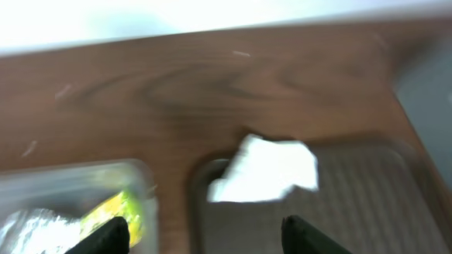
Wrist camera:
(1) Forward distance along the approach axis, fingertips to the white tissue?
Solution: Roughly 17.3 centimeters
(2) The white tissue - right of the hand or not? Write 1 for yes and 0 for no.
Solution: 1
